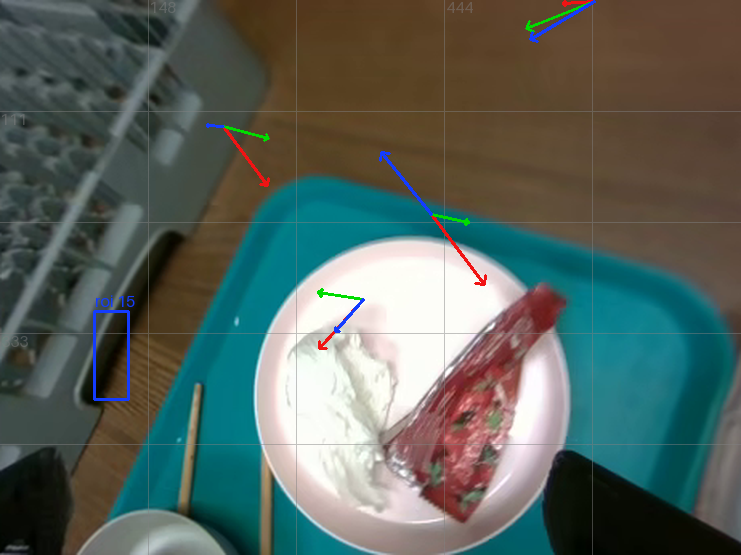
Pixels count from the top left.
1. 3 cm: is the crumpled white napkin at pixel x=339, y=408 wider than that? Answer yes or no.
yes
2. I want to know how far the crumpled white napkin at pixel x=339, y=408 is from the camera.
32.3 cm
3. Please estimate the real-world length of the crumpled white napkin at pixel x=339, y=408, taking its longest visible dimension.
10.0 cm
